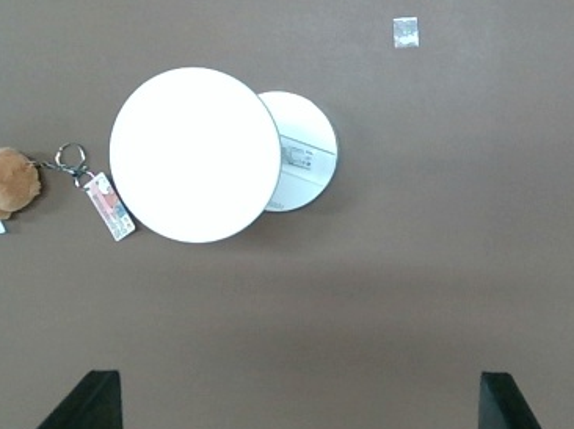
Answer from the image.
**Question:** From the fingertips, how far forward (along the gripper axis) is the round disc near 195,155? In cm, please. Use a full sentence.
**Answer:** The along-axis distance from the fingertips to the round disc near 195,155 works out to 24.4 cm.

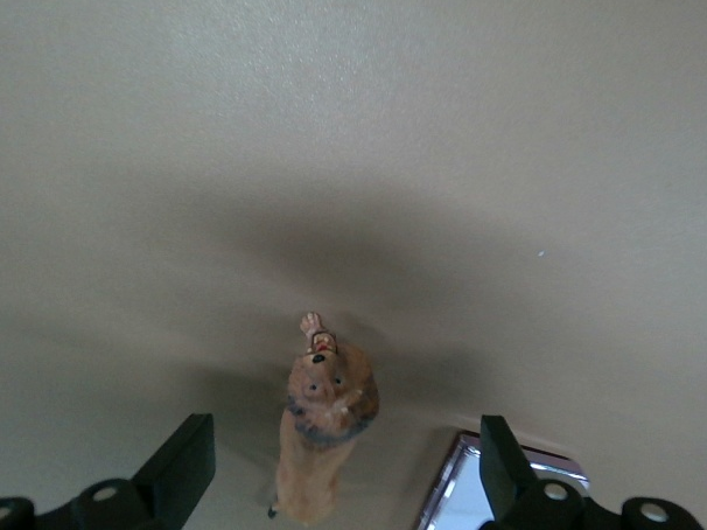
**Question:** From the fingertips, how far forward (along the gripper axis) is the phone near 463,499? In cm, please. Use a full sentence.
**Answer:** The along-axis distance from the fingertips to the phone near 463,499 works out to 6.7 cm.

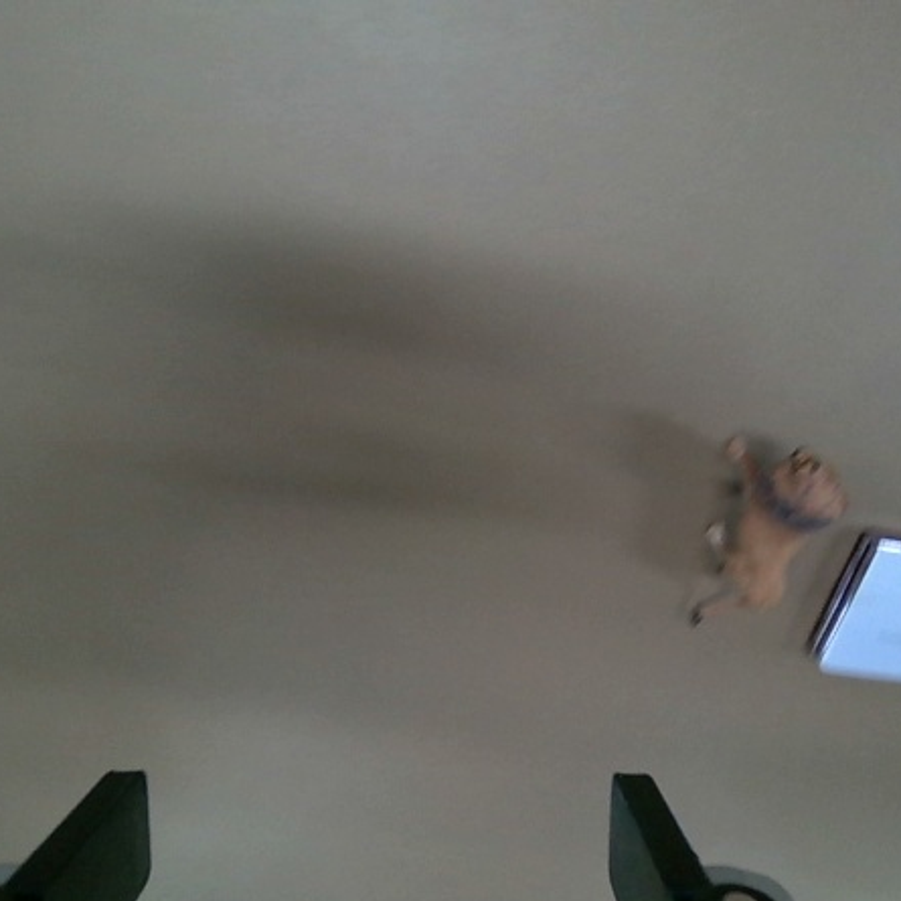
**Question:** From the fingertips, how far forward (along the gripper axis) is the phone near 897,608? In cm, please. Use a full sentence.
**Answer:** The along-axis distance from the fingertips to the phone near 897,608 works out to 28.3 cm.

